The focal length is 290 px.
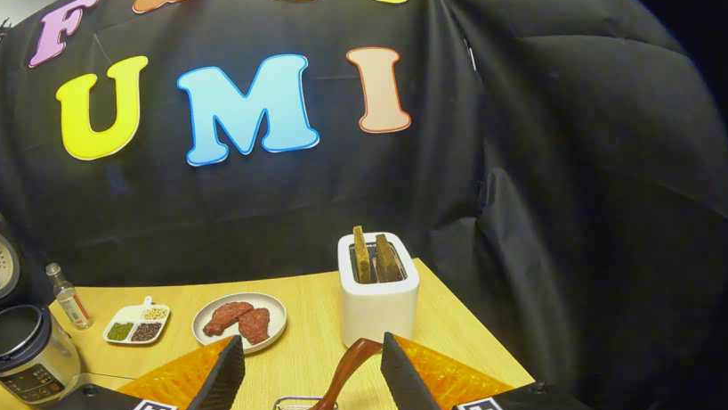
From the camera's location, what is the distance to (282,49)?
0.678m

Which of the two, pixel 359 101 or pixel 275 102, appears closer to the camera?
pixel 275 102

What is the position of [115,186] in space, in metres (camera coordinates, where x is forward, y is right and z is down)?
(0.577, -0.694, -0.076)

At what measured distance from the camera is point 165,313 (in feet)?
1.654

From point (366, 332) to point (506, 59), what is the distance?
0.920 m

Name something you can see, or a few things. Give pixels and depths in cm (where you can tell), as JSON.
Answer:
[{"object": "cooker", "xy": [28, 350]}, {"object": "small bottle", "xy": [68, 306]}, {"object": "white toaster", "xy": [378, 296], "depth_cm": 40.4}, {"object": "brown wooden spoon", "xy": [328, 399], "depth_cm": 24.5}]

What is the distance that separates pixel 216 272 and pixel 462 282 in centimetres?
82.3

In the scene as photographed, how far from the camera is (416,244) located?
974mm

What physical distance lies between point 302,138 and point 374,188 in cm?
27.5

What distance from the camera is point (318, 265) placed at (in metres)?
0.858

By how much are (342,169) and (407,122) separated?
0.275 metres

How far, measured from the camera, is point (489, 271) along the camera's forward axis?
0.904 metres

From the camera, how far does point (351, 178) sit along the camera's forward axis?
2.751 feet

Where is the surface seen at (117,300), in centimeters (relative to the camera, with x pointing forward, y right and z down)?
(53.5, -68.6, 30.5)

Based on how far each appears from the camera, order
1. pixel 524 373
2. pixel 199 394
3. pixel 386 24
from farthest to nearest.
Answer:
pixel 386 24 → pixel 524 373 → pixel 199 394

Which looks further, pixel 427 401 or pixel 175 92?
pixel 175 92

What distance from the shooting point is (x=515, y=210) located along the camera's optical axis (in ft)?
2.705

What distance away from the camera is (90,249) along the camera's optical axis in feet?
1.855
